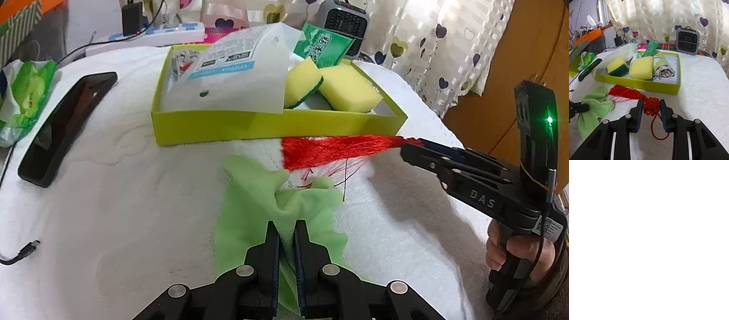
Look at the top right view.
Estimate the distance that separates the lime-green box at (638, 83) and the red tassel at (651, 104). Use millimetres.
about 66 millimetres
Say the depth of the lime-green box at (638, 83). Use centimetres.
about 16.5 centimetres
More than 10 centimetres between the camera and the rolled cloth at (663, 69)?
yep
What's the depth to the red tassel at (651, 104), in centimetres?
about 11.1 centimetres
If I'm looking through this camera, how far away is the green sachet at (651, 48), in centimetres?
about 20.4 centimetres
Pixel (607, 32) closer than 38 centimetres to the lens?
nope
